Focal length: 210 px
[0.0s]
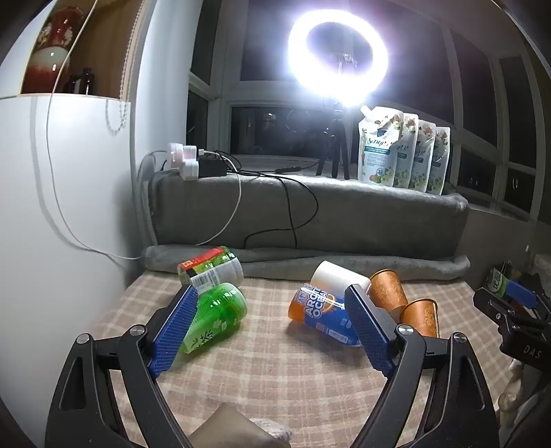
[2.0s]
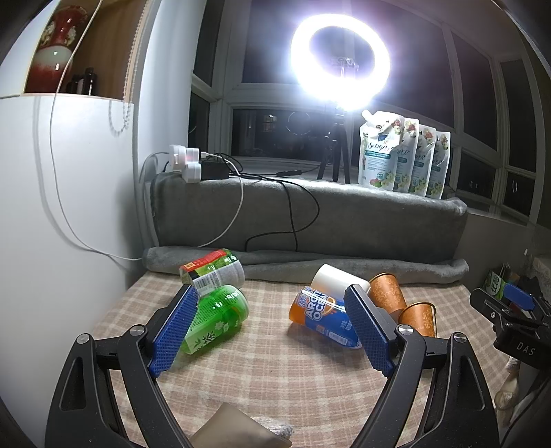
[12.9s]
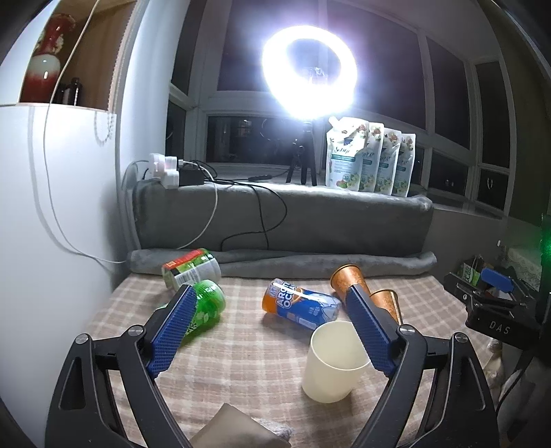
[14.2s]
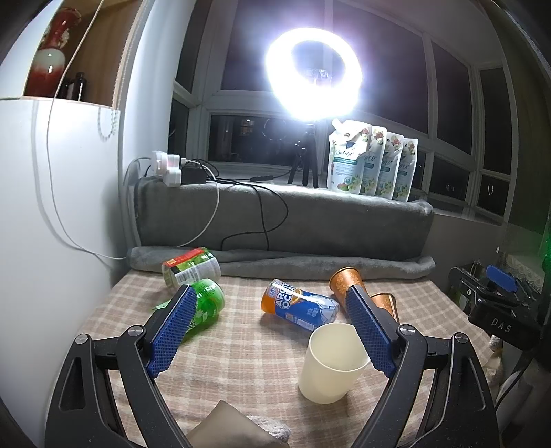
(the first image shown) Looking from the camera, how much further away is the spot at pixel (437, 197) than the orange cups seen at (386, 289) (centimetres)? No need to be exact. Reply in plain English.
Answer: My estimate is 9 cm.
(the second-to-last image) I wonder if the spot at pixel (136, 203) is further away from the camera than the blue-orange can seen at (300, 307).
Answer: yes
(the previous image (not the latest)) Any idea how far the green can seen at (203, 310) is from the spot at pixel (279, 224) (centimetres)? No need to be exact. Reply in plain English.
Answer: That's roughly 26 cm.
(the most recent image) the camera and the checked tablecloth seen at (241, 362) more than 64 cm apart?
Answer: no
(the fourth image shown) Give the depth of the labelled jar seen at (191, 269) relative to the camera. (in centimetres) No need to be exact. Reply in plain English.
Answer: The labelled jar seen at (191, 269) sits about 36 cm away.
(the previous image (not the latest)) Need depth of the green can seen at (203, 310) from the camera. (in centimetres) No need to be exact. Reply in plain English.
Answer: 30 cm or so.
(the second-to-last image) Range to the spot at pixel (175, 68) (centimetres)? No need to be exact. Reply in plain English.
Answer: 81 cm or so.
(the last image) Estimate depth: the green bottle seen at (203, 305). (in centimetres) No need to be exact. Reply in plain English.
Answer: About 30 cm from the camera.
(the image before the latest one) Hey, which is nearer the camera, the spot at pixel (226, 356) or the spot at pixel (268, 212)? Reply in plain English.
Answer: Going with the spot at pixel (226, 356).
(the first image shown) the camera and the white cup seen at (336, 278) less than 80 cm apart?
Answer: yes
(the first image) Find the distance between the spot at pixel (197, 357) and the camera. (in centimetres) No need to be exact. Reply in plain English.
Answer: Estimated at 24 cm.
